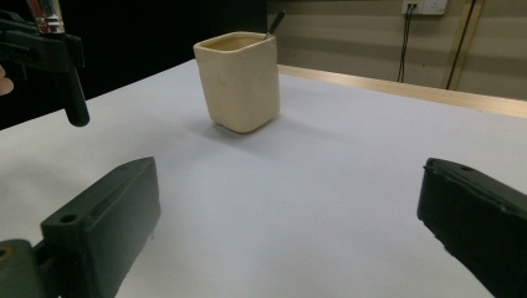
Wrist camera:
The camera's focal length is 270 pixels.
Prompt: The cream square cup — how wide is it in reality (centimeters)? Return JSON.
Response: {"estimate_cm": 9.6}

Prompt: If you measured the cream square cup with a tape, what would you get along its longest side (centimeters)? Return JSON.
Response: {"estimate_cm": 13.5}

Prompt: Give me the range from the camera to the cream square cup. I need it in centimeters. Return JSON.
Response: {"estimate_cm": 28.8}

